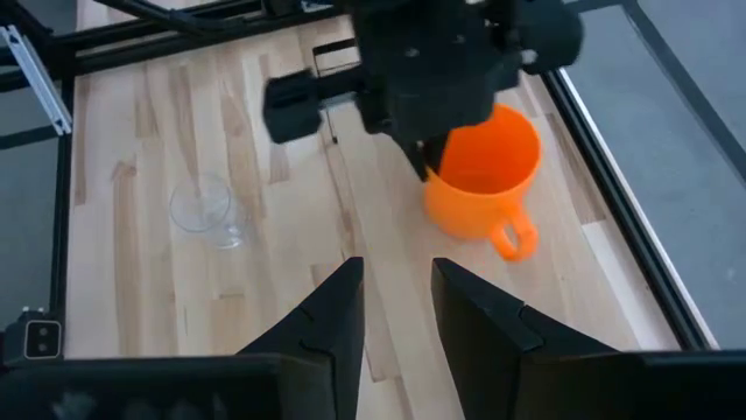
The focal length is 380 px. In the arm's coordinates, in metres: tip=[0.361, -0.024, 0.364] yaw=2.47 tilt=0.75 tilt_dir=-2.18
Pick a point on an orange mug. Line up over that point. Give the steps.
Orange mug: at (508, 152)
Spot straight below the gripper: (399, 342)
Offset right in the picture ≈ 0.091 m
Offset up in the picture ≈ 0.136 m
Picture right, in the arm's axes = (cos(yaw), sin(yaw)) = (cos(2.47), sin(2.47)) = (-0.783, 0.622)
Picture up, in the arm's axes = (-sin(yaw), cos(yaw)) = (-0.622, -0.783)
Move = offset right · picture right + offset up · picture up = 0.091 · (-0.783, 0.622) + 0.136 · (-0.622, -0.783) = (-0.156, -0.050) m
Goal = tip + move = (0.361, -0.024) + (-0.156, -0.050) = (0.205, -0.074) m
Length of the move = √((-0.156)² + (-0.050)²) = 0.164 m
Lined up already (within 0.02 m)? 0.164 ≥ 0.02, so no
